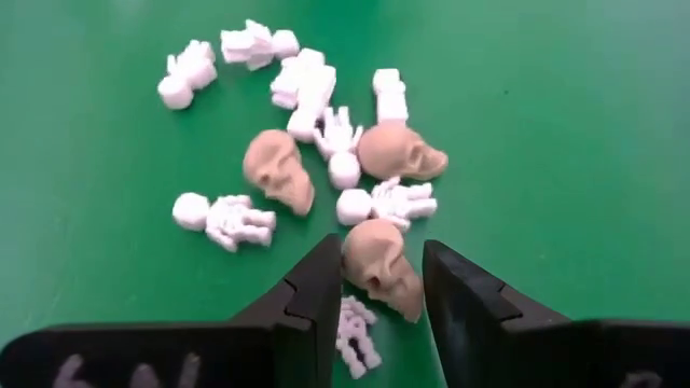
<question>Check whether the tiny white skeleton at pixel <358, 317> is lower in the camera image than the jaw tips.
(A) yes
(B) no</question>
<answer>A</answer>
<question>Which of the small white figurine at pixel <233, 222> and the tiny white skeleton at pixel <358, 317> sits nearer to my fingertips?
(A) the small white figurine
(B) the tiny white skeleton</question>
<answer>B</answer>
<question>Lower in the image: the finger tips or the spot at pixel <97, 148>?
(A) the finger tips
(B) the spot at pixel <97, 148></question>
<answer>A</answer>
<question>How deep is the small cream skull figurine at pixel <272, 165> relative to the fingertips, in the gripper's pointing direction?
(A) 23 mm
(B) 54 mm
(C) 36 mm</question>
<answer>A</answer>
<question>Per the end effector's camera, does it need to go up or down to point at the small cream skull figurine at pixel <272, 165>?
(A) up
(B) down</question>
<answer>A</answer>
